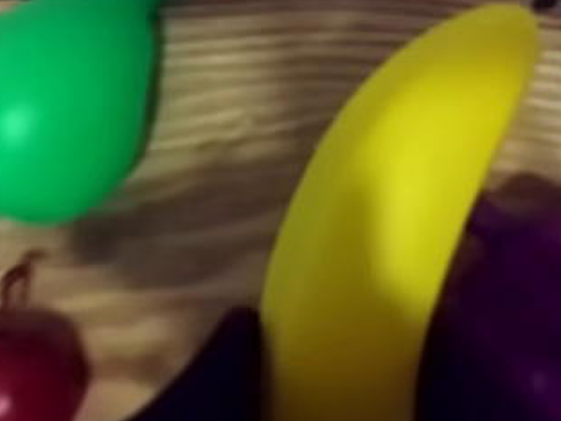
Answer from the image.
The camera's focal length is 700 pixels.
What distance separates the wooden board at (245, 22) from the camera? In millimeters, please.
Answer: 216 mm from the camera.
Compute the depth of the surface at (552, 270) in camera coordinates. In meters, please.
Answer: I'd estimate 0.17 m.
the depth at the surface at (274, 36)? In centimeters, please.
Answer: 22 cm or so.
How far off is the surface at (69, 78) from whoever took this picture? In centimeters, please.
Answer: Estimated at 18 cm.
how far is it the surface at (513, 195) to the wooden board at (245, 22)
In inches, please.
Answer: Best guess: 4 in.
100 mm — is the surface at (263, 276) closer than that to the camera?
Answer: no
